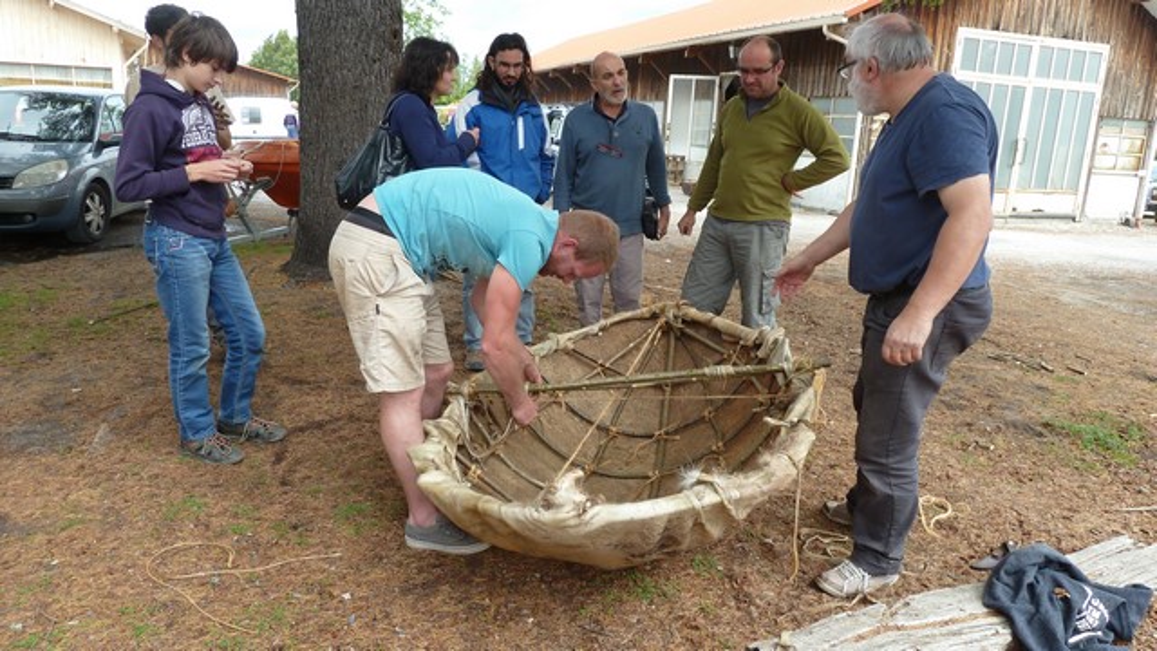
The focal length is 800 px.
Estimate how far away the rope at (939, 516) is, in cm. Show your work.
Edge pixels: (937, 496), (937, 537)
Physical span ≈ 17.1 cm
Span in pixels = 537 - 496 = 41 px
Depth = focal length · physical span / span in pixels = 800 · 17.1 / 41 = 333.7 cm
